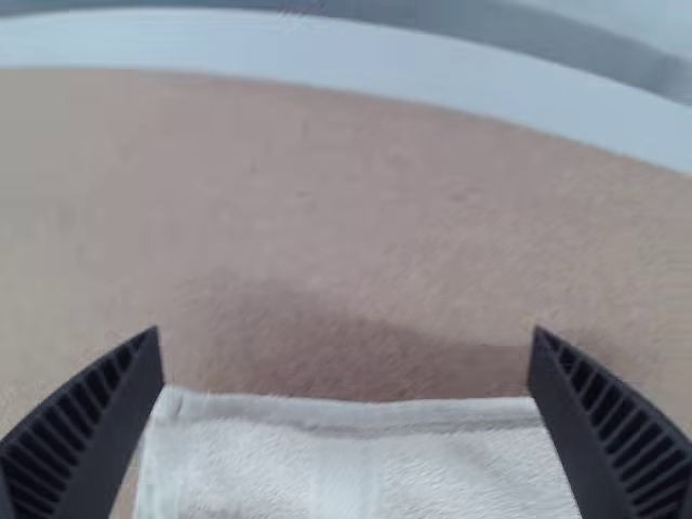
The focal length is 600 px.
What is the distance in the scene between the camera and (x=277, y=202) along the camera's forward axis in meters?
0.288

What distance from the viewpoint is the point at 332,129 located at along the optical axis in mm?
300

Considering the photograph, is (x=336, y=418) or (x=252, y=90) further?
(x=252, y=90)

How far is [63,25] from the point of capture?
324 millimetres

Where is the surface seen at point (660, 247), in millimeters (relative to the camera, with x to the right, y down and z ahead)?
(169, -14, 289)

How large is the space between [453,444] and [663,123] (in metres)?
0.239

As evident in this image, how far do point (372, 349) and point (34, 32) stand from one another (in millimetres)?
312

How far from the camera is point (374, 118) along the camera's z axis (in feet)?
0.994

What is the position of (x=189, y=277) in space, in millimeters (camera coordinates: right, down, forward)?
(-78, 2, 277)

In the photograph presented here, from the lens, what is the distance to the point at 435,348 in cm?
27.1

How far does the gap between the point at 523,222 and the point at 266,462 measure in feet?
0.557

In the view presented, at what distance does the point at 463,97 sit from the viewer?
0.314 m

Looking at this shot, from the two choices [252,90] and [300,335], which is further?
[252,90]

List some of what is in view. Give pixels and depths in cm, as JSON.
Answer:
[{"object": "towel", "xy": [434, 466], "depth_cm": 24.9}]

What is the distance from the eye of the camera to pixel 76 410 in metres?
0.103

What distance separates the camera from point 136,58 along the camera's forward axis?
12.37 inches

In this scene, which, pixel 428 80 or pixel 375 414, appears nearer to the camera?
pixel 375 414

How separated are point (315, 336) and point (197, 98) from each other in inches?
5.77
